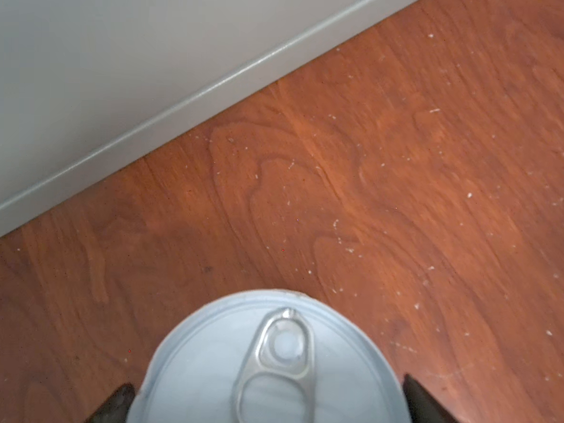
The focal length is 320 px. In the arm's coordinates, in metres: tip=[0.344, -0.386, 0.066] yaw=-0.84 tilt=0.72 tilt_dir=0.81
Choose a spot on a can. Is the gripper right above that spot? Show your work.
Can: at (270, 400)
Where the gripper would land: (267, 399)
Error right in the image ~ 0.001 m
Error up in the image ~ 0.001 m
Image right, in the arm's axes = (cos(yaw), sin(yaw)) = (cos(-0.84), sin(-0.84)) = (0.667, -0.745)
Image up, in the arm's axes = (-sin(yaw), cos(yaw)) = (0.745, 0.667)
Move = error right * image right + error up * image up = 0.001 * (0.667, -0.745) + 0.001 * (0.745, 0.667) = (0.001, 0.000) m
Target = tip + move = (0.344, -0.386) + (0.001, 0.000) = (0.345, -0.386) m
Distance to move = sqrt(0.001**2 + 0.000**2) = 0.001 m
Lined up (within 0.02 m)? 0.001 < 0.02, so yes
